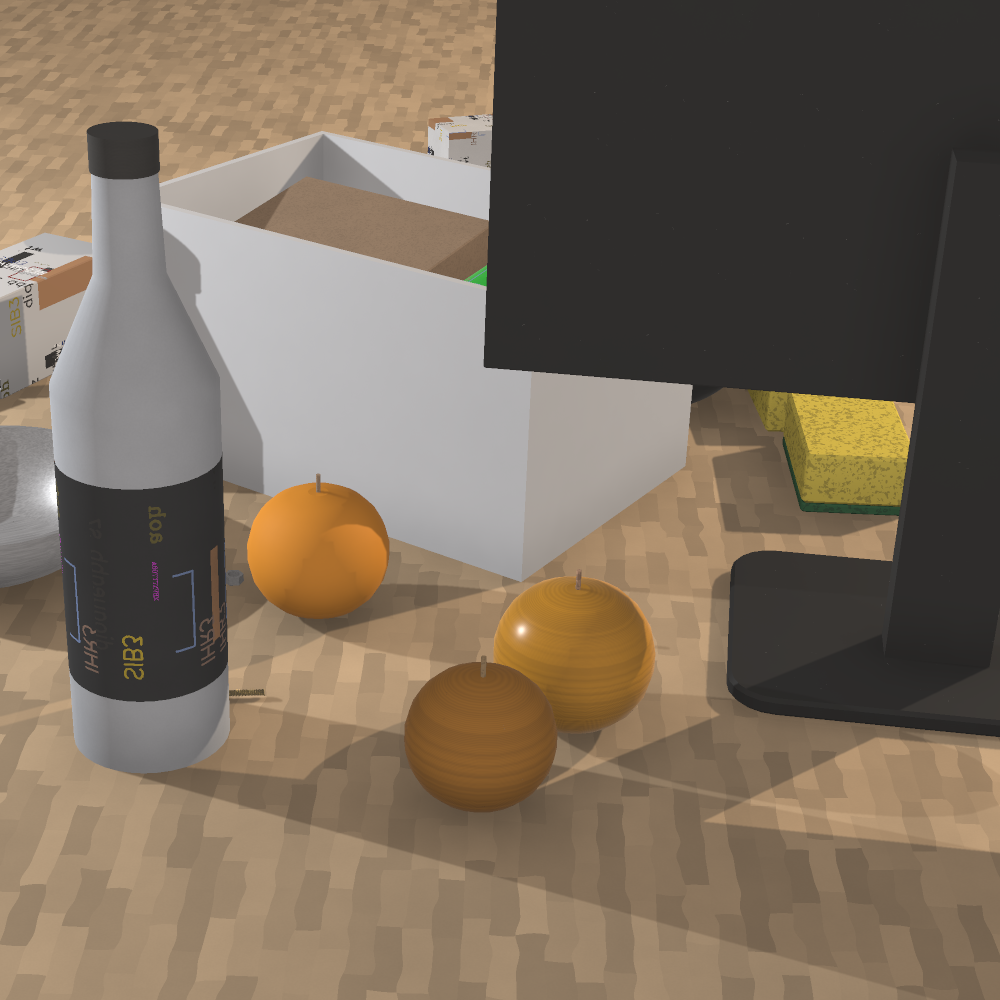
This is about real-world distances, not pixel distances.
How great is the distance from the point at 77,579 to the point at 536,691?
8.53 inches

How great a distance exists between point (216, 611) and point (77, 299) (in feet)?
1.709

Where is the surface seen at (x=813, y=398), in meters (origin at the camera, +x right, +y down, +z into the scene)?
(0.207, -0.067, 1.251)

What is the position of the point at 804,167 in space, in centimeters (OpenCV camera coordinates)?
(14.9, -16.3, 92.7)

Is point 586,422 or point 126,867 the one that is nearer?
point 126,867

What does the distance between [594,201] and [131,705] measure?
1.099 feet

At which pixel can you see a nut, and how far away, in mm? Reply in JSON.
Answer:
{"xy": [234, 577], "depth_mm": 1071}

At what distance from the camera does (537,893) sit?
83.2cm

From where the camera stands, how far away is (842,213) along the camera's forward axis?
0.935 m

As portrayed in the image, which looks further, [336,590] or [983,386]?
[336,590]

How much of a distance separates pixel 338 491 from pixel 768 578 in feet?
0.829

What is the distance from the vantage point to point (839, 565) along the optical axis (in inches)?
43.36

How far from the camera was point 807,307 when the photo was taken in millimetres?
958

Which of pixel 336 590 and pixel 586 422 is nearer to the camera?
pixel 336 590

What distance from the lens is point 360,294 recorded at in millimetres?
1080

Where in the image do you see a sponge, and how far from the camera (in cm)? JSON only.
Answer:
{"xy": [845, 454], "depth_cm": 117.2}

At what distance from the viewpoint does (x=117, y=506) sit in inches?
33.11

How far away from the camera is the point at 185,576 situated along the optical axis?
34.10 inches

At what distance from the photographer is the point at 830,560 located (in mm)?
1107
